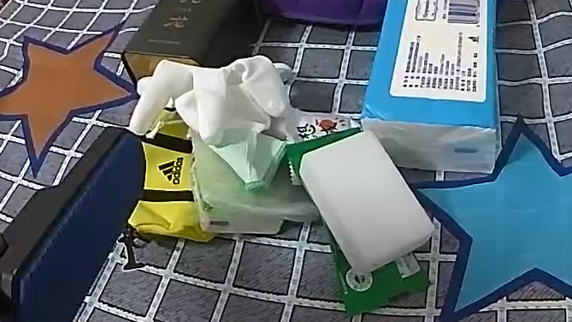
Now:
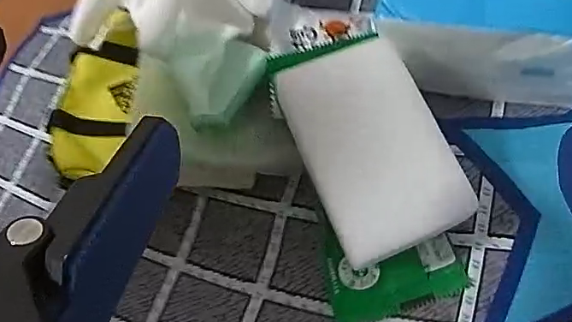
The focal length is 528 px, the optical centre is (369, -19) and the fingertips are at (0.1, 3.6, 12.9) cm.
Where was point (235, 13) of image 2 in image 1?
[258, 114]
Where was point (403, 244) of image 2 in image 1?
[387, 260]
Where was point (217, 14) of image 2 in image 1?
[247, 115]
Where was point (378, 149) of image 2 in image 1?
[371, 202]
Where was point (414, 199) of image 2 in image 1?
[396, 232]
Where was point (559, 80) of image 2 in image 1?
[480, 155]
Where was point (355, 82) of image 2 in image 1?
[352, 160]
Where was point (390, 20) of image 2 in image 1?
[371, 119]
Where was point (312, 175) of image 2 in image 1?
[326, 221]
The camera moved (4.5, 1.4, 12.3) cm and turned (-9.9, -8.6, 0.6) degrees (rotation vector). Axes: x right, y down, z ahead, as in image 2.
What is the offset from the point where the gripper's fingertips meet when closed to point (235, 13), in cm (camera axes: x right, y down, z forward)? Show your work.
In image 1: (258, 114)
Lens distortion: small
With the camera's turn undone = (258, 114) rotated by (9.9, 8.6, -0.6) degrees = (342, 19)
Parallax in x = 342 - 235 = 107 px
Pixels from centre = 342 - 369 = -27 px
Depth = (focal length * move right - pixels from centre * move ahead) / parallax = (528 * 4.5 - (-27) * 12.3) / 107 = (2376 - (-332.1)) / 107 = 2708.1 / 107 = 25.3 cm
Right of the camera ~ -6.6 cm
Down from the camera ~ 1.5 cm
Offset = (right, down, depth) - fingertips = (-6.6, 1.5, 25.3) - (0.1, 3.6, 12.9) = (-6.7, -2.1, 12.4) cm
Between the fingers? no
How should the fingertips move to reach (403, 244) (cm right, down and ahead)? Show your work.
In image 1: (387, 260)
Lens distortion: too large to triangulate
Estimated depth ~ 16.9 cm
Right of the camera ~ 1.2 cm
Down from the camera ~ 9.2 cm
Offset = (right, down, depth) - fingertips = (1.2, 9.2, 16.9) - (0.1, 3.6, 12.9) = (1.1, 5.6, 4.0) cm
Between the fingers? no
